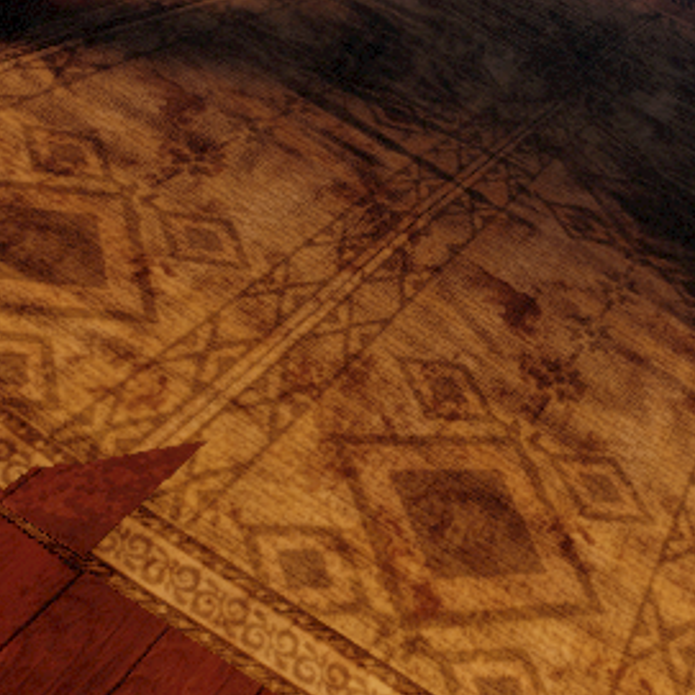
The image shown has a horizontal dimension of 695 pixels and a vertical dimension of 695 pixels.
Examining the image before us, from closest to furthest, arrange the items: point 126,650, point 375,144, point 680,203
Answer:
point 126,650 → point 375,144 → point 680,203

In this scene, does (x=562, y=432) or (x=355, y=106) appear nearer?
(x=562, y=432)

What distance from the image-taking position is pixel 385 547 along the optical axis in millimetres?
2214

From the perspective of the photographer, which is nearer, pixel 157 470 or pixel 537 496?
pixel 157 470

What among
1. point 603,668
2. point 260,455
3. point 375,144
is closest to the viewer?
point 603,668

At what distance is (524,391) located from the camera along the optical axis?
2700 mm

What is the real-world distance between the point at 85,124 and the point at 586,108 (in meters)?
2.48

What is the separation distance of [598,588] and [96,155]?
2.20m

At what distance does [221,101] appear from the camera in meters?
3.42

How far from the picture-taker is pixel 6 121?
10.00 feet

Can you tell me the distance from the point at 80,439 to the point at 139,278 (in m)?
0.61

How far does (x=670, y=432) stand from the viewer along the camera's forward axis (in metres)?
2.71

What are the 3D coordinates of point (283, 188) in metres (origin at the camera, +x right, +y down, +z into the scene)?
(-0.21, -0.60, 3.14)

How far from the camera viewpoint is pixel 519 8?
491cm

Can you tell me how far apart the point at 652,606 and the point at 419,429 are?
0.85 meters

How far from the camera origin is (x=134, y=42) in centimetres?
356

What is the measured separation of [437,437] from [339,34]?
242cm

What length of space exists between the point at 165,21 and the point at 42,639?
2721 millimetres

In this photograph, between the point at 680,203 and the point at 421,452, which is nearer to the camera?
the point at 421,452

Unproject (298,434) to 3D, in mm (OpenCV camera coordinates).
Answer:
(-115, 242, 2404)

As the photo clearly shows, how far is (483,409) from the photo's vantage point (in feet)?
8.56

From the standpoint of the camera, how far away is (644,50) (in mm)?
4983

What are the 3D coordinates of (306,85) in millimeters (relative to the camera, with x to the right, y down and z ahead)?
(-154, -1156, 3666)
